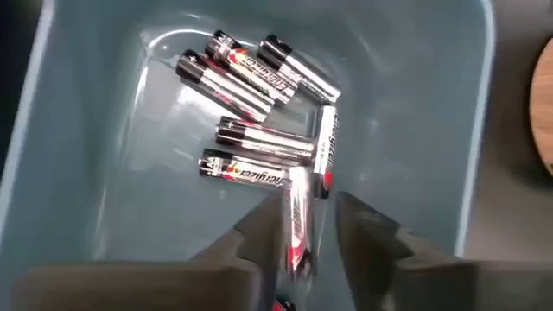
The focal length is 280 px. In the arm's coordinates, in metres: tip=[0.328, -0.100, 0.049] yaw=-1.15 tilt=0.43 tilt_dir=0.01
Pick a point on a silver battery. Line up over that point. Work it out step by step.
Silver battery: at (297, 215)
Going straight down, the gripper lands at: (286, 195)
Offset right in the image ≈ 0.005 m
Offset up in the image ≈ -0.010 m
Image right, in the arm's axes = (cos(yaw), sin(yaw)) = (cos(-1.15), sin(-1.15)) = (0.408, -0.913)
Image up, in the arm's axes = (-sin(yaw), cos(yaw)) = (0.913, 0.408)
Move = offset right · image right + offset up · image up = 0.005 · (0.408, -0.913) + (-0.010) · (0.913, 0.408) = (-0.007, -0.009) m
New position = tip + move = (0.328, -0.100) + (-0.007, -0.009) = (0.321, -0.109) m
Length of the move = √((-0.007)² + (-0.009)²) = 0.011 m
Lined up to begin with (within 0.02 m)? 0.011 < 0.02, so yes
